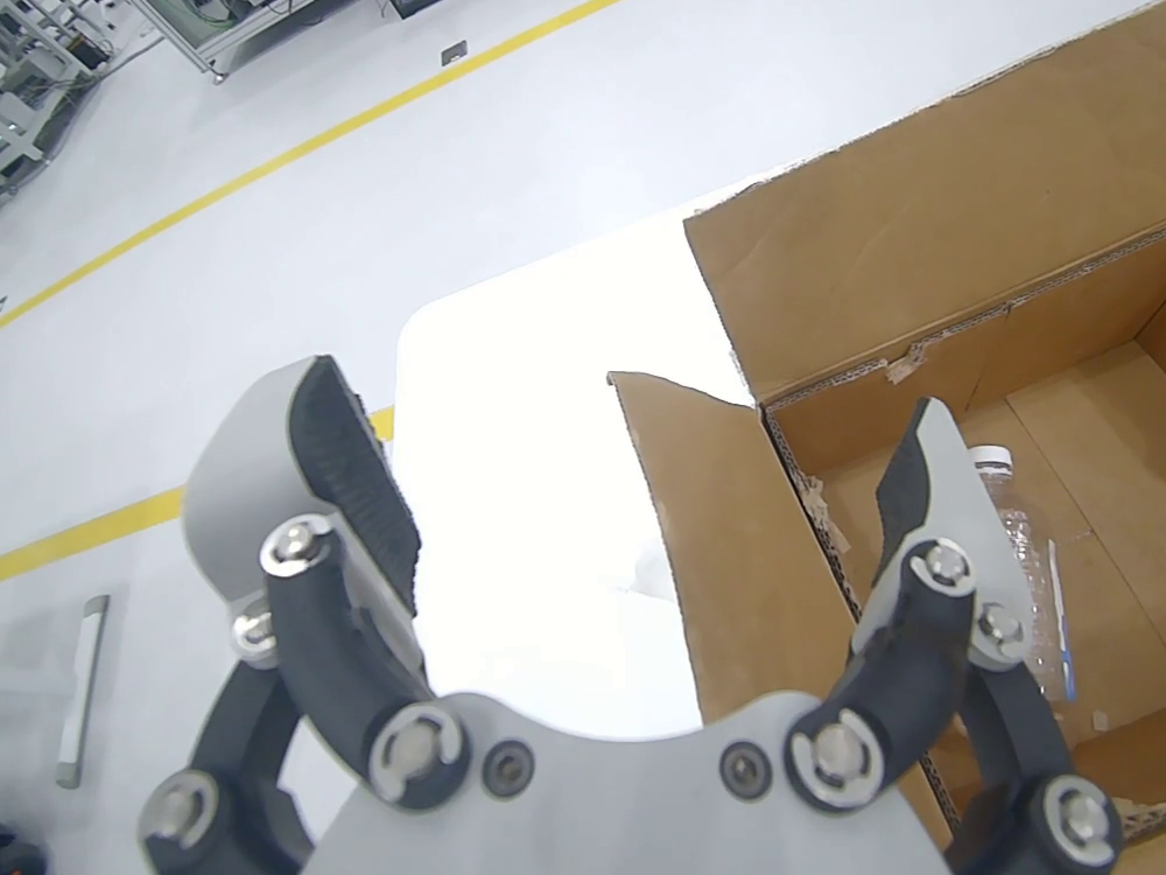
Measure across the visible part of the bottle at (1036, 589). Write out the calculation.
True span ≈ 15.5 cm
Opposite edges: (997, 446), (1066, 699)
Apparent span = sqrt((1066 - 997)^2 + (699 - 446)^2) = 262 px
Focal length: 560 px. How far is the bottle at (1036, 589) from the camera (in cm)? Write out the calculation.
Distance = focal length * true span / apparent span = 560 * 15.5 / 262 = 33.1 cm
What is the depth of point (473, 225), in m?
1.678
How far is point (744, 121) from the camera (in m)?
1.535
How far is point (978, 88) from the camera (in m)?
0.245
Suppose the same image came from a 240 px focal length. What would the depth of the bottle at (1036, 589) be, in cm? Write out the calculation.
Distance = focal length * true span / apparent span = 240 * 15.5 / 262 = 14.2 cm
